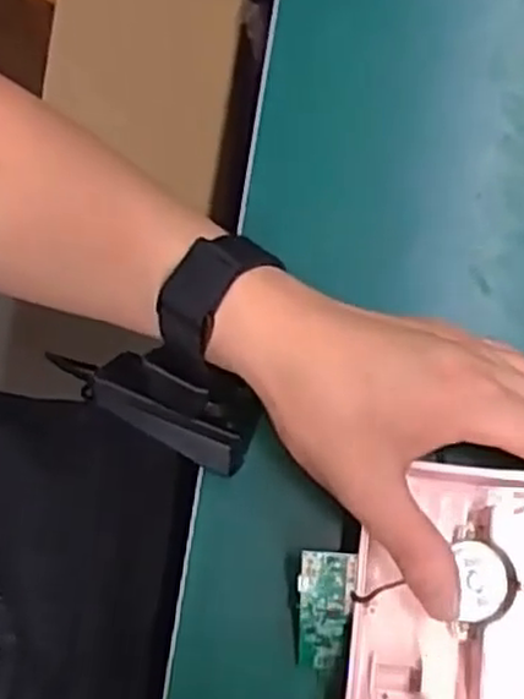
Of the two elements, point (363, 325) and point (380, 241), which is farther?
point (380, 241)

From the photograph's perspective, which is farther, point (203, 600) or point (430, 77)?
point (430, 77)

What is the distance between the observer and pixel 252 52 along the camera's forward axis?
2.786 ft

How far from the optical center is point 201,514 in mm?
389

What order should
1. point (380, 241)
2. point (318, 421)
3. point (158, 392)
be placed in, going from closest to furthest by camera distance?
1. point (318, 421)
2. point (158, 392)
3. point (380, 241)

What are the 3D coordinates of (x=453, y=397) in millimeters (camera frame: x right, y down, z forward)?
(72, 18, 321)

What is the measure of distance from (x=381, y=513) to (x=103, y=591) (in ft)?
0.64

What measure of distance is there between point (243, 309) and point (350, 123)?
0.15 metres

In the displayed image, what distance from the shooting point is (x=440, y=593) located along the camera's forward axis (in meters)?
0.33

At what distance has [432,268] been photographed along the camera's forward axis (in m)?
0.41

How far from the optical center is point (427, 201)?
41.7cm

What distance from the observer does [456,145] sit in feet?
1.38

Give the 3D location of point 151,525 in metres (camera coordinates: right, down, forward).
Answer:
(-0.057, 0.093, 0.450)

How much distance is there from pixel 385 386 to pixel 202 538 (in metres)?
0.12

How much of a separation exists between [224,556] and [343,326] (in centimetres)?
12.4

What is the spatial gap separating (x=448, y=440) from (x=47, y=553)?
239 mm

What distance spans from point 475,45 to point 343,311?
0.573ft

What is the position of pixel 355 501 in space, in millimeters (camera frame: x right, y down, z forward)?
(36, 59, 330)

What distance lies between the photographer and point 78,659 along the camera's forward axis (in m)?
0.46

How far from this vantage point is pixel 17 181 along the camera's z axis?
0.37 meters

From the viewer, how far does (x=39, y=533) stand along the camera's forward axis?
0.46 meters

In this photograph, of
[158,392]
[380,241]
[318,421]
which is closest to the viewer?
[318,421]

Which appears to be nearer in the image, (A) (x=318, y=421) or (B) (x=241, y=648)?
(A) (x=318, y=421)
